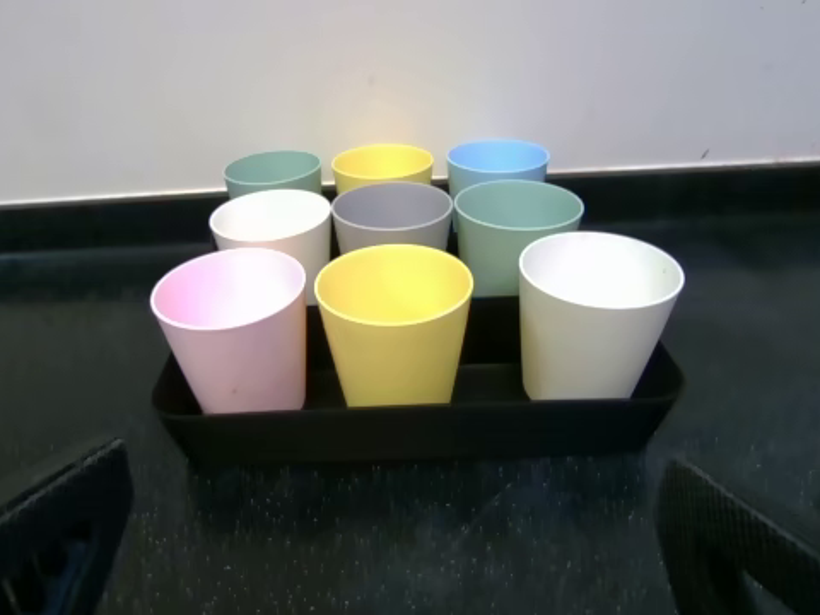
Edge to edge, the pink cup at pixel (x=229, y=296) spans 7 cm.
